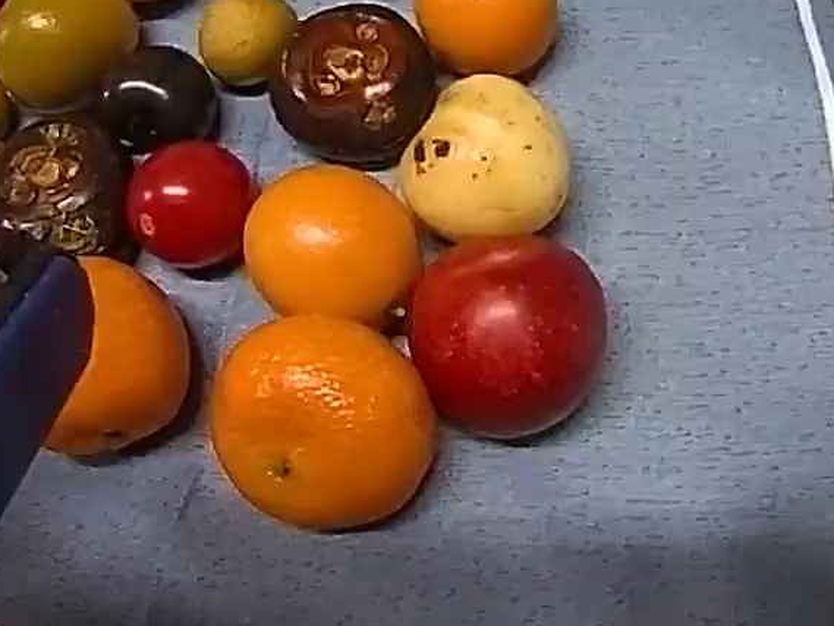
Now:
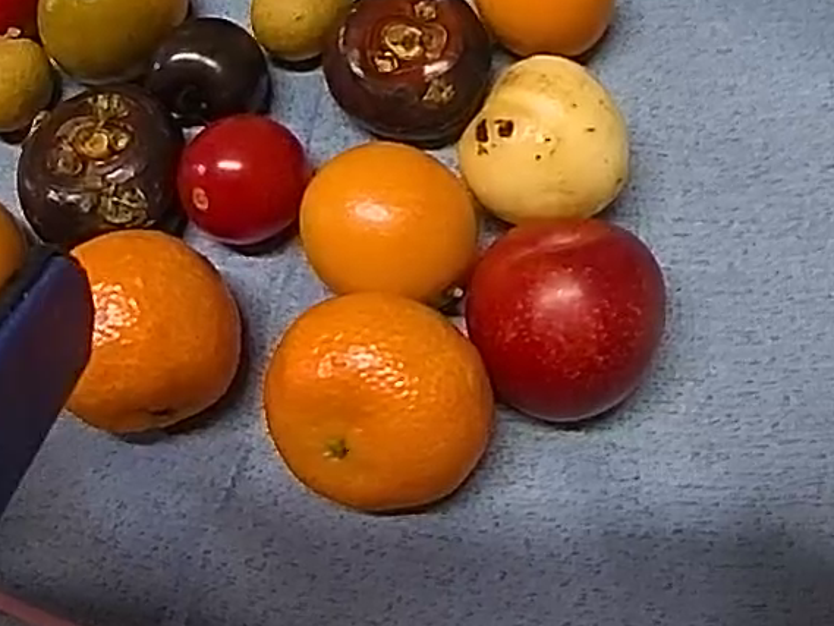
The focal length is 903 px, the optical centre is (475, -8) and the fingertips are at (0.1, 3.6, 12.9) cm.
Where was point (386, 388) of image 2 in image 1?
[323, 408]
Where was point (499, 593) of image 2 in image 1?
[448, 609]
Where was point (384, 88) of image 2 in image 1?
[327, 111]
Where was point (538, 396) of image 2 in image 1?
[479, 414]
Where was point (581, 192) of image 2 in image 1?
[519, 209]
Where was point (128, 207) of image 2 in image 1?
[79, 234]
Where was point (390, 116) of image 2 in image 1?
[334, 138]
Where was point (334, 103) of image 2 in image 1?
[281, 127]
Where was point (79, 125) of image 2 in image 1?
[32, 154]
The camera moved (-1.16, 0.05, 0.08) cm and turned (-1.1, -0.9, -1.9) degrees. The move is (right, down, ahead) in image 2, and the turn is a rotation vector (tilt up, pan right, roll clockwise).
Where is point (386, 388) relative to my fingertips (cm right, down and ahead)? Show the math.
In image 1: (323, 408)
Lens distortion: too large to triangulate
Depth ~ 14.9 cm
Right of the camera ~ -1.6 cm
Down from the camera ~ 7.1 cm
From the fingertips = (right, down, depth) - fingertips = (-1.6, 7.1, 14.9) - (0.1, 3.6, 12.9) = (-1.7, 3.5, 2.0) cm
Would the fingertips close on that exact spot? no
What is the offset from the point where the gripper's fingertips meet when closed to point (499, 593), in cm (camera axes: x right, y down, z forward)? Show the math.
In image 1: (448, 609)
Lens distortion: too large to triangulate
Depth ~ 15.0 cm
Right of the camera ~ 0.5 cm
Down from the camera ~ 11.9 cm
From the fingertips = (right, down, depth) - fingertips = (0.5, 11.9, 15.0) - (0.1, 3.6, 12.9) = (0.4, 8.3, 2.1) cm
Would the fingertips close on that exact spot? no
